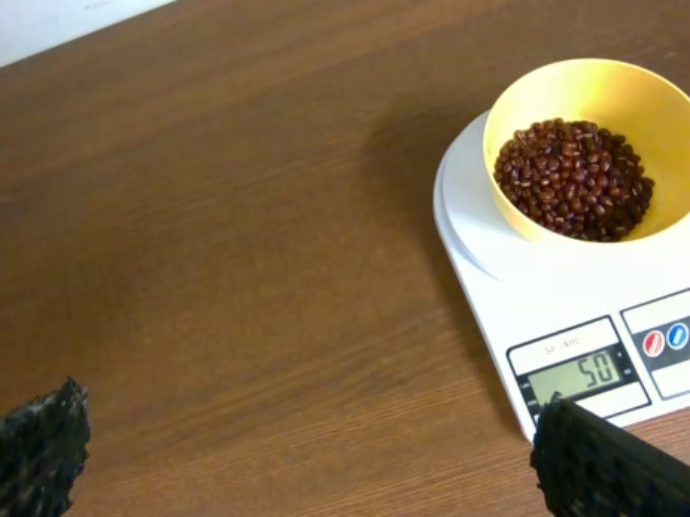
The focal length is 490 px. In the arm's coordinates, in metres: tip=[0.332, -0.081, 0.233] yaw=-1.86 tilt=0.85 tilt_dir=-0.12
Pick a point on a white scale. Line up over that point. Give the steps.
White scale: pixel (587, 303)
Going straight down, the gripper lands at: (387, 435)
Offset right in the picture ≈ 0.129 m
Offset up in the picture ≈ 0.076 m
Picture right, in the arm's axes = (cos(yaw), sin(yaw)) = (cos(-1.86), sin(-1.86)) = (-0.285, -0.958)
Picture up, in the arm's axes = (-sin(yaw), cos(yaw)) = (0.958, -0.285)
Move = offset right · picture right + offset up · picture up = 0.129 · (-0.285, -0.958) + 0.076 · (0.958, -0.285) = (0.036, -0.145) m
New position = tip + move = (0.332, -0.081) + (0.036, -0.145) = (0.368, -0.226) m
Length of the move = √(0.036² + (-0.145)²) = 0.149 m
Lined up to begin with (within 0.02 m)? 0.149 ≥ 0.02, so no
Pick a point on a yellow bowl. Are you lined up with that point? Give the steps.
Yellow bowl: pixel (680, 118)
Going straight down, the gripper lands at: (387, 435)
Offset right in the picture ≈ 0.180 m
Offset up in the picture ≈ 0.167 m
Picture right, in the arm's axes = (cos(yaw), sin(yaw)) = (cos(-1.86), sin(-1.86)) = (-0.285, -0.958)
Picture up, in the arm's axes = (-sin(yaw), cos(yaw)) = (0.958, -0.285)
Move = offset right · picture right + offset up · picture up = 0.180 · (-0.285, -0.958) + 0.167 · (0.958, -0.285) = (0.109, -0.220) m
New position = tip + move = (0.332, -0.081) + (0.109, -0.220) = (0.441, -0.301) m
Length of the move = √(0.109² + (-0.220)²) = 0.246 m
Lined up (within 0.02 m)? 0.246 ≥ 0.02, so no
